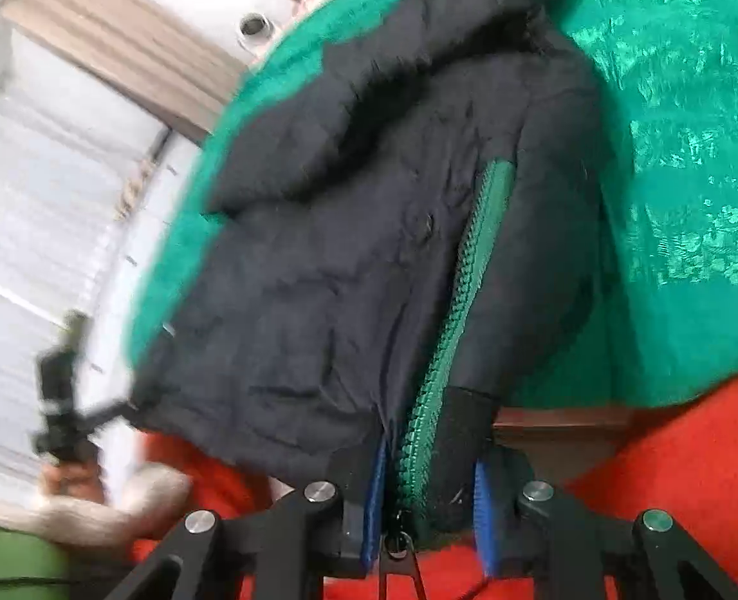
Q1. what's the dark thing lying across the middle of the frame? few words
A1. a black jacket or similar garment

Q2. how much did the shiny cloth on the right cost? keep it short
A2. can't tell from the photo

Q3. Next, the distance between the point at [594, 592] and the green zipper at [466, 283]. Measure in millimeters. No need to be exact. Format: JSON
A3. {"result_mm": 98}

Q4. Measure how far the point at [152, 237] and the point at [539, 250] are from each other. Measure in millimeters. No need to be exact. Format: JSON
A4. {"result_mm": 2403}

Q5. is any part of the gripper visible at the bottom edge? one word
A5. Yes

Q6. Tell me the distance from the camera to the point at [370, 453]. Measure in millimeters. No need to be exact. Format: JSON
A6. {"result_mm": 93}

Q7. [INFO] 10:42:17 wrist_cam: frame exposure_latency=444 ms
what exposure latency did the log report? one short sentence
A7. The log reported an exposure latency of 444 ms.

